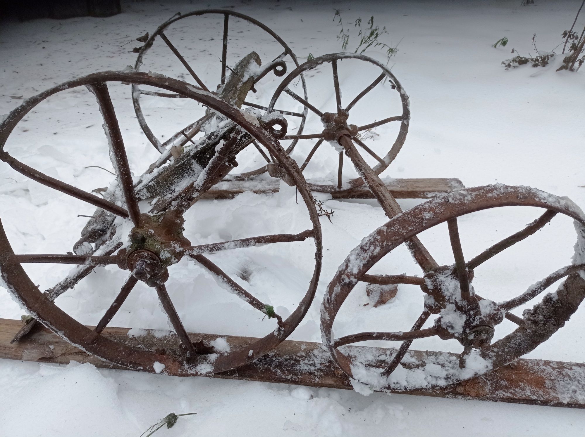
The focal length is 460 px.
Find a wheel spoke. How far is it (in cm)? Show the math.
Position in the image: (117, 150)
Endpoints: (98, 83), (138, 225)
Apparent size = √((138 − 98)² + (225 − 83)²) = 148 px
Actual size ≈ 25.2 cm
Depth = focal length × actual size / apparent size = 460 × 25.2 / 148 = 78.3 cm
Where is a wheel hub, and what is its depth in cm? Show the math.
Position in the image: (459, 309)
Endpoints: (426, 273), (490, 341)
Apparent size = √((490 − 426)² + (341 − 273)²) = 93 px
Actual size ≈ 16.2 cm
Depth = focal length × actual size / apparent size = 460 × 16.2 / 93 = 80.1 cm
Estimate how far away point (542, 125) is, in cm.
168.3
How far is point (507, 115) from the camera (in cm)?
177.1
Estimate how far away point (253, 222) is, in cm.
132.7
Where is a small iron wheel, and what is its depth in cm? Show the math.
Position in the image: (345, 116)
Endpoints: (313, 59), (378, 173)
Apparent size = √((378 − 313)² + (173 − 59)²) = 131 px
Actual size ≈ 39.5 cm
Depth = focal length × actual size / apparent size = 460 × 39.5 / 131 = 138.7 cm
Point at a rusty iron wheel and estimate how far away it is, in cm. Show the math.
Position in the image: (221, 81)
Endpoints: (137, 60), (306, 111)
Apparent size = √((306 − 137)² + (111 − 60)²) = 177 px
Actual size ≈ 52.7 cm
Depth = focal length × actual size / apparent size = 460 × 52.7 / 177 = 137.0 cm
